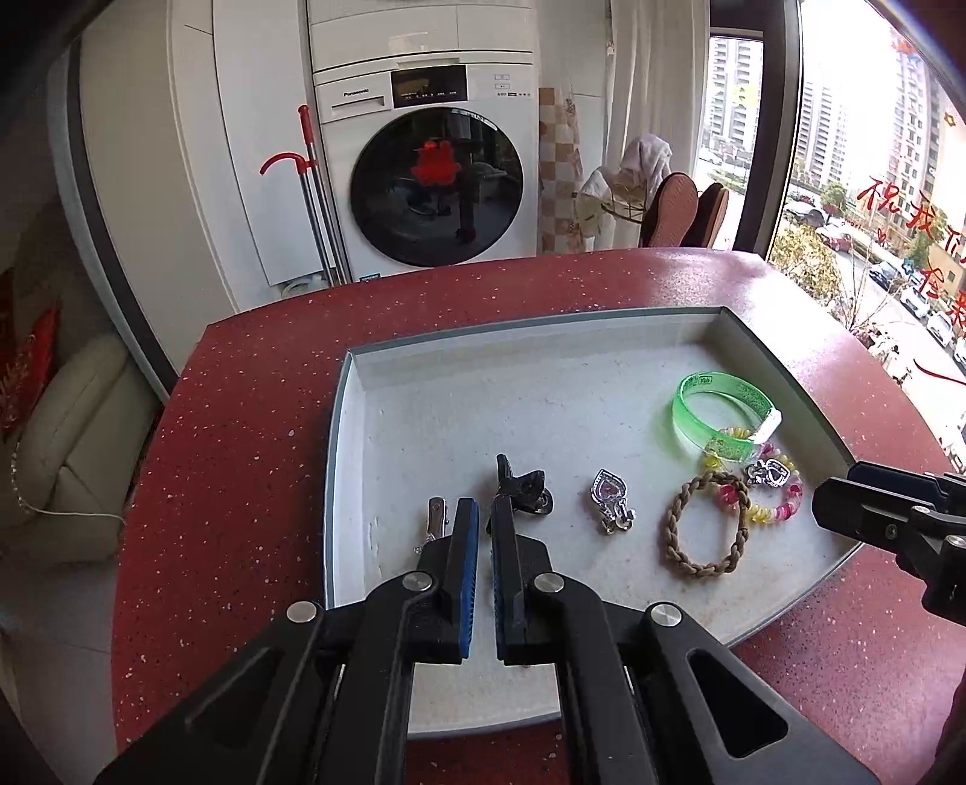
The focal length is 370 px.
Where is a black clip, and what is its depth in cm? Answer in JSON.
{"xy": [523, 486], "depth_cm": 16.9}
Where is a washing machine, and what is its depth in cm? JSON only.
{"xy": [434, 180], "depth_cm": 87.3}
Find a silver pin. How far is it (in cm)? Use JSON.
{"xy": [434, 520], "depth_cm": 16.9}
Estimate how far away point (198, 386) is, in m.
0.262
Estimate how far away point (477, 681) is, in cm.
12.4
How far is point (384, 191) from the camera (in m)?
0.858
